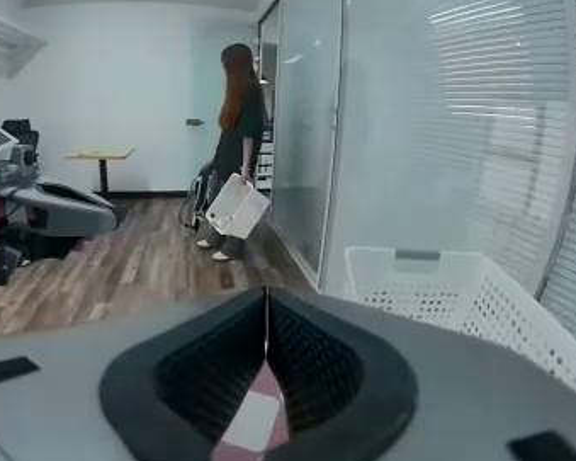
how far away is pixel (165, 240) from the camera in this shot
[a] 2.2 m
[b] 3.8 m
a
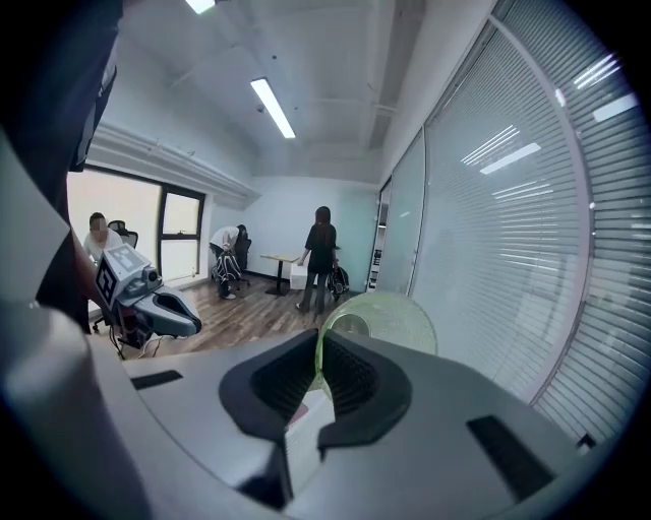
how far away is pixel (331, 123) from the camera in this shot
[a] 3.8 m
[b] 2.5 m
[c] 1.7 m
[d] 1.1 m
b
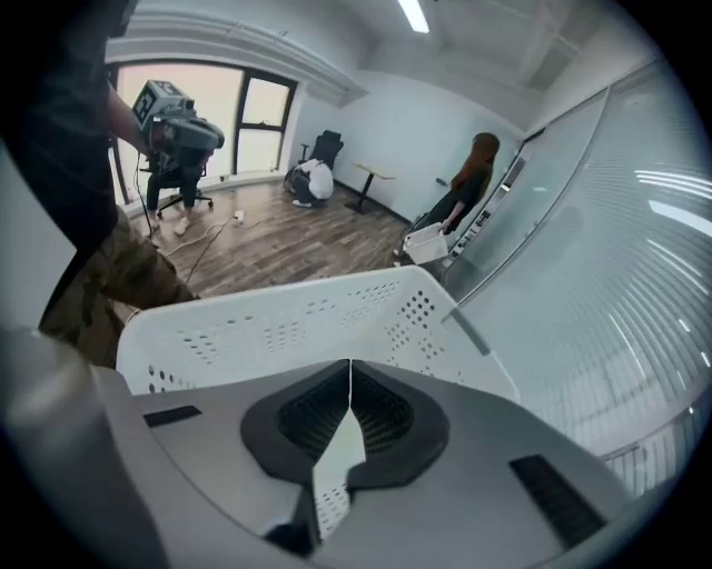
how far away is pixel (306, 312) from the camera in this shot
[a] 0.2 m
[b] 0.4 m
a
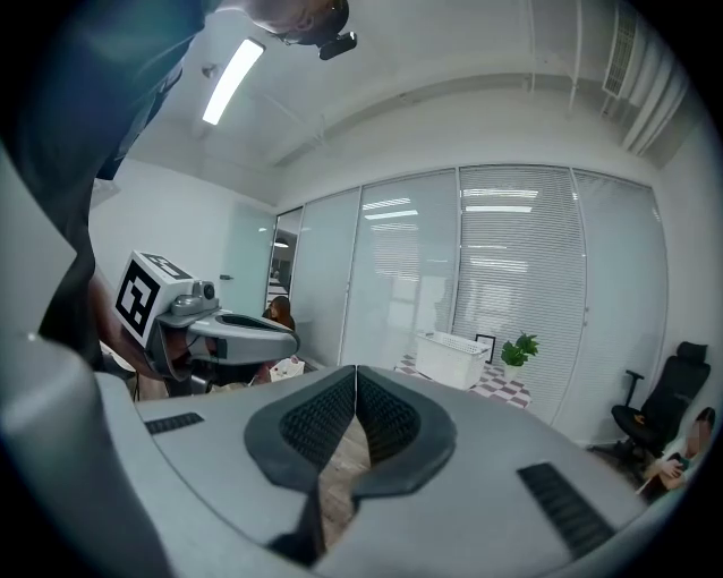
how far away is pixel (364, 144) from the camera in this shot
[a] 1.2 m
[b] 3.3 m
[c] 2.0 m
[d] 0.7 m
c
